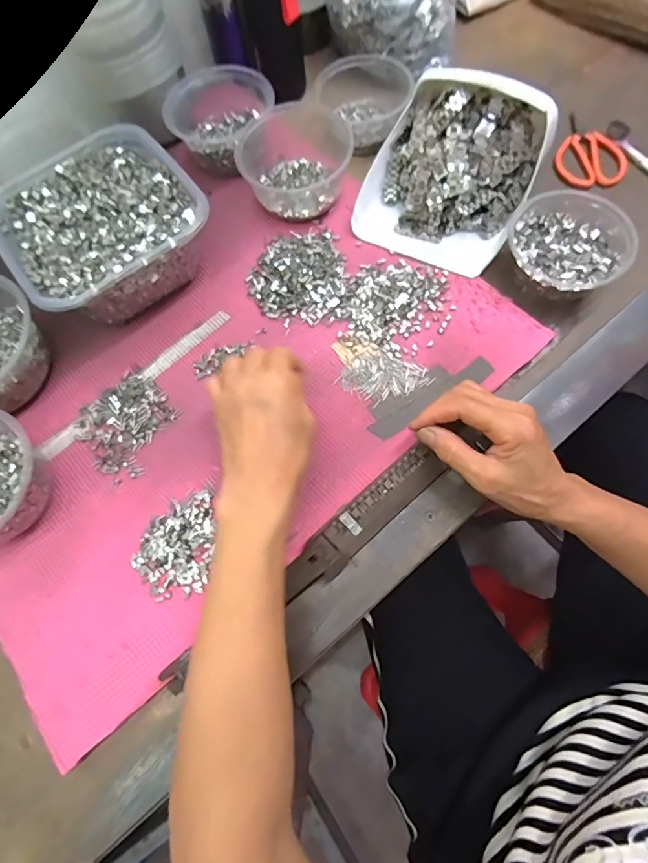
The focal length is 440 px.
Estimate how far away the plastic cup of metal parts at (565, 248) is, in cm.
40.3
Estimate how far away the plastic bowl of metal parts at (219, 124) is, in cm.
47.2
